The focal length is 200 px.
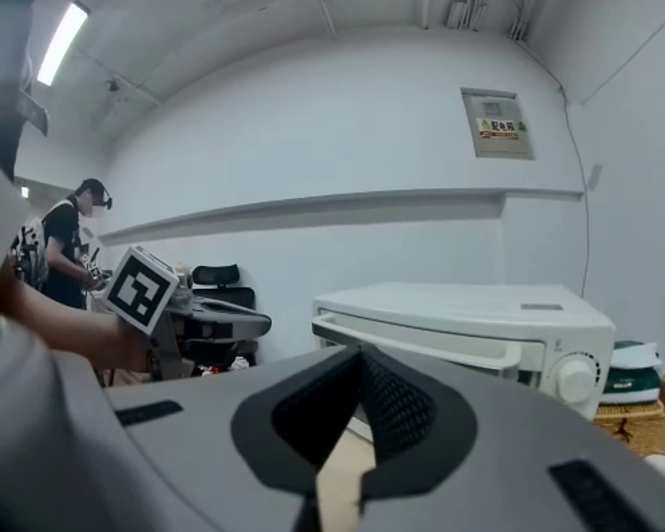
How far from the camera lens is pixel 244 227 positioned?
1.46 meters

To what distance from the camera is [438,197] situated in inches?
42.14

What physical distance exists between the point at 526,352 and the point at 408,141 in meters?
1.20

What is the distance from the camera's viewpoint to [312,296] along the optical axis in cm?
133.4

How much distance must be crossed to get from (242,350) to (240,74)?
7.302ft

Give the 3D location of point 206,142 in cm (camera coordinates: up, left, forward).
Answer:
(101.6, 110.4, 142.2)

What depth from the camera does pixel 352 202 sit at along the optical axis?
1.22m

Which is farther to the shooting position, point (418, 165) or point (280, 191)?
point (280, 191)

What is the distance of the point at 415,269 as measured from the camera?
3.738 feet

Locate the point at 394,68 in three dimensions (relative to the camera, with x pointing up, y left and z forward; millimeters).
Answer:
(1353, -382, 969)

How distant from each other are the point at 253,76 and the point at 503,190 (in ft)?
6.97

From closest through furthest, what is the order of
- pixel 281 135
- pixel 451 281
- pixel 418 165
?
pixel 418 165
pixel 451 281
pixel 281 135

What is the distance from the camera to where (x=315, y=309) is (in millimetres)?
371

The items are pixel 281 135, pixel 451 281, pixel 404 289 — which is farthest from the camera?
pixel 281 135

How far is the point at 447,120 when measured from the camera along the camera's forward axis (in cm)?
90.5

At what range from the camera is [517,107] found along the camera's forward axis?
0.76 m

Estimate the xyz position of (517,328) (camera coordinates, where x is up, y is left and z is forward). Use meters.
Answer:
(-0.063, -0.169, 0.140)

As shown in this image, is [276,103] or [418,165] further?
[276,103]

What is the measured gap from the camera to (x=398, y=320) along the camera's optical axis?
23.7 cm

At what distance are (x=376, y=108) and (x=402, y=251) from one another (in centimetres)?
92.4

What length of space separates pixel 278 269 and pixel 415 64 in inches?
68.59

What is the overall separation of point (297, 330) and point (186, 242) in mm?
1289

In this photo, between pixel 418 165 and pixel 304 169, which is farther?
pixel 304 169
